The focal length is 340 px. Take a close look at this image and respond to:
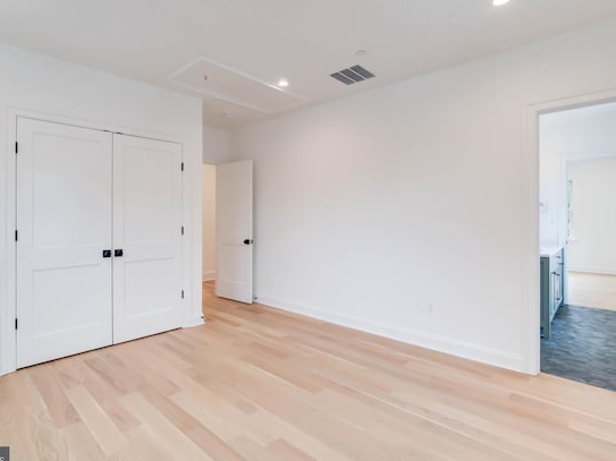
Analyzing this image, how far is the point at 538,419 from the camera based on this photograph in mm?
2262

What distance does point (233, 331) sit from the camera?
154 inches

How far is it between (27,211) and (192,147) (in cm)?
179

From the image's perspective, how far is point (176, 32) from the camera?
268 centimetres

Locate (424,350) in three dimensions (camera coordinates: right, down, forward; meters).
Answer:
(1.16, 1.21, 3.43)

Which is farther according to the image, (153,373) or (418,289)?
(418,289)

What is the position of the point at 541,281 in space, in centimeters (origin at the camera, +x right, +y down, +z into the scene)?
(247, 54, 369)

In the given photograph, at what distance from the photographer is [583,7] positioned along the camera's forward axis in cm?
244

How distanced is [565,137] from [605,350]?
3551 mm

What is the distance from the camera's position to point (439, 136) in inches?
136

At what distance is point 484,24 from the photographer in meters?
2.63

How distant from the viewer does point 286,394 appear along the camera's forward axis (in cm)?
251

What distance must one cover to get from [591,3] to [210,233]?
660cm

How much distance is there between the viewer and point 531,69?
293 centimetres

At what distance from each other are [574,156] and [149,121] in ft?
20.3

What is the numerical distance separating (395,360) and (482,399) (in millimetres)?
805

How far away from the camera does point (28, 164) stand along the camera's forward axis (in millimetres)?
2874

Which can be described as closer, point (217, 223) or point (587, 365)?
point (587, 365)

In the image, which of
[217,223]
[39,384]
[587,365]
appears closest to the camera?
[39,384]

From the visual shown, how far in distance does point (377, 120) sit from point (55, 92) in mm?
3262

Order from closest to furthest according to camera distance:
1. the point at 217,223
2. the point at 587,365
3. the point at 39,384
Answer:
1. the point at 39,384
2. the point at 587,365
3. the point at 217,223

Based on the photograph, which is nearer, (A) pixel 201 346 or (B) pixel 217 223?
(A) pixel 201 346

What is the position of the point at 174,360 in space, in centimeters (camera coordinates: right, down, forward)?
(-125, 121, 307)
